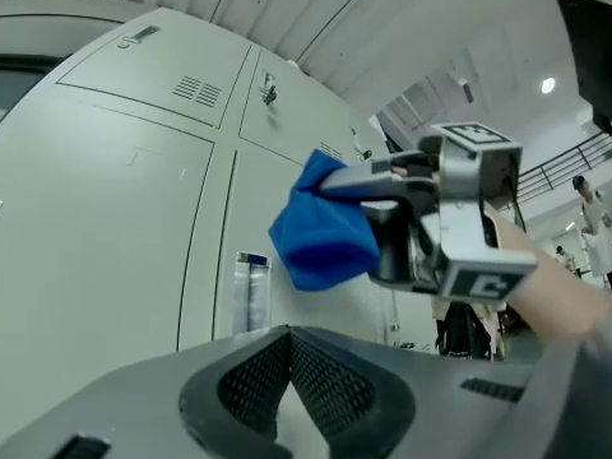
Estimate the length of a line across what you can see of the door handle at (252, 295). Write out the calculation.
Real span ≈ 3.9 cm
Opposite edges: (233, 295), (269, 295)
Span in pixels = 269 − 233 = 36 px
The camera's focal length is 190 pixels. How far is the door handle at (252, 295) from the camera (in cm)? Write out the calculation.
Distance from the camera = focal length × real span / span in pixels = 190 × 3.9 / 36 = 20.6 cm
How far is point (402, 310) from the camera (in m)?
0.354
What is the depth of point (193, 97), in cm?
24.0
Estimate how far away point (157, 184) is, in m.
0.175
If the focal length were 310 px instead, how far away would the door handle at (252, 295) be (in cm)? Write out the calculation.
Distance from the camera = focal length × real span / span in pixels = 310 × 3.9 / 36 = 33.6 cm
